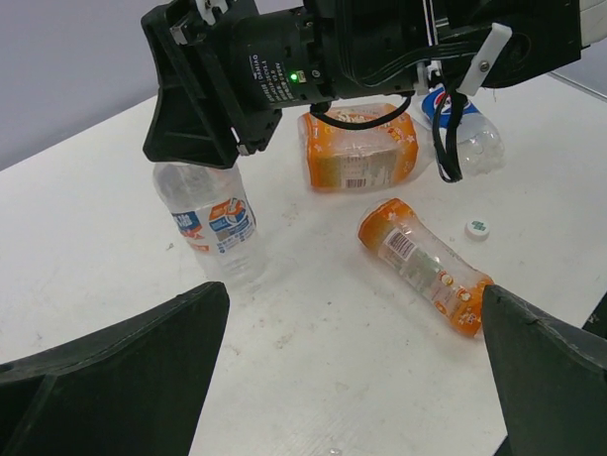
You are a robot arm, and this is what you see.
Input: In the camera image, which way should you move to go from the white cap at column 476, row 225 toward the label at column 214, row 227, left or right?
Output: left
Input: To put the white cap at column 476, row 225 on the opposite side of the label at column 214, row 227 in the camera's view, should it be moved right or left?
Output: left
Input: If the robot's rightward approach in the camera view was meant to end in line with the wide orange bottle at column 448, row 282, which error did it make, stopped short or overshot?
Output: stopped short
